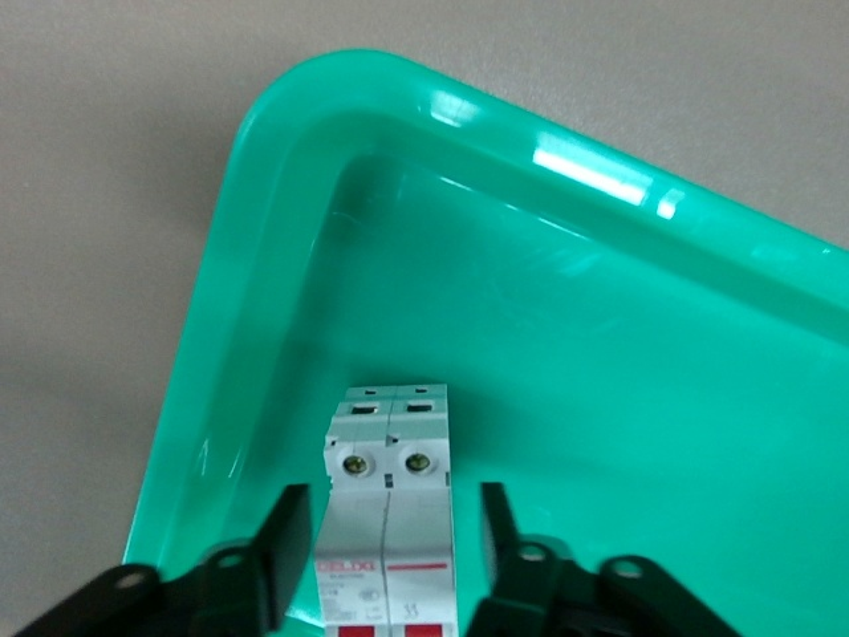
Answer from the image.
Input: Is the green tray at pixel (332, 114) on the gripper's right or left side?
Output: Left
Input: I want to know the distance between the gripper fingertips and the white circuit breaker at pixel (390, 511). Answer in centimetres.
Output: Approximately 2.8 centimetres
